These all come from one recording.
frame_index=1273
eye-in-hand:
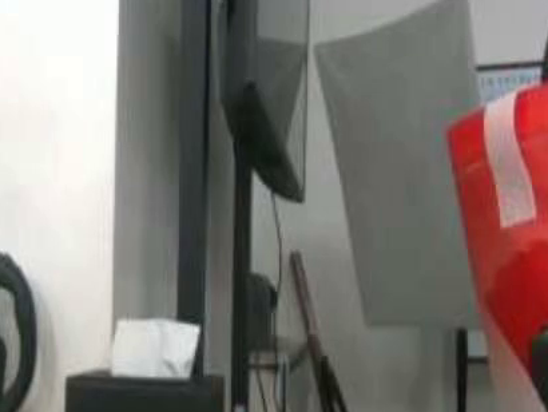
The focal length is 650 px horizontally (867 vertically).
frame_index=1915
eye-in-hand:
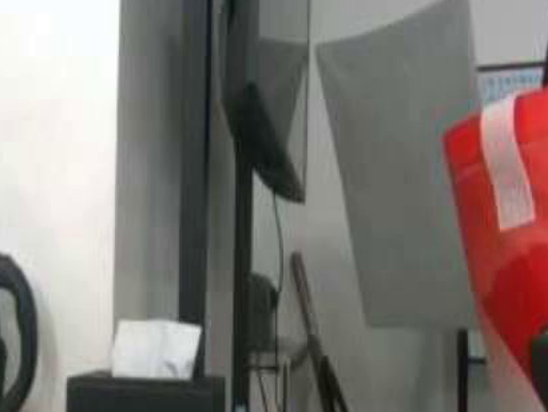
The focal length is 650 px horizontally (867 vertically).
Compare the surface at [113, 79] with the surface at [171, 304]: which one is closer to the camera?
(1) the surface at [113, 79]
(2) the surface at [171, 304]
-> 1
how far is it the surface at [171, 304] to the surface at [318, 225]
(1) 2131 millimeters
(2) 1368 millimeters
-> 1
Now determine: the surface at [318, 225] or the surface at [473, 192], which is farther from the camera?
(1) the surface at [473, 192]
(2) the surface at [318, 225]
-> 2
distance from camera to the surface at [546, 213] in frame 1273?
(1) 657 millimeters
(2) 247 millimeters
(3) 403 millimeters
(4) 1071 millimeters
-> 3
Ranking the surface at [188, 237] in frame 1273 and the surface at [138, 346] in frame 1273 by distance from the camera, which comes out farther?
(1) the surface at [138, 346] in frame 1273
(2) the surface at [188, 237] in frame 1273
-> 2
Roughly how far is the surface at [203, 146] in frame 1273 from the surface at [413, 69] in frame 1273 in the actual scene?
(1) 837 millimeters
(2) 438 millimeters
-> 1
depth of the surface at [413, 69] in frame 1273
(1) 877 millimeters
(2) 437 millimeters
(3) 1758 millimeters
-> 3
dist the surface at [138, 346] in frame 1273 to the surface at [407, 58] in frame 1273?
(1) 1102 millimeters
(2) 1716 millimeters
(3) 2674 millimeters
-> 1
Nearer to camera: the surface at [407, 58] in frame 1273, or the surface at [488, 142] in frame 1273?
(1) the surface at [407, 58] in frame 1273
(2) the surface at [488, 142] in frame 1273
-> 2
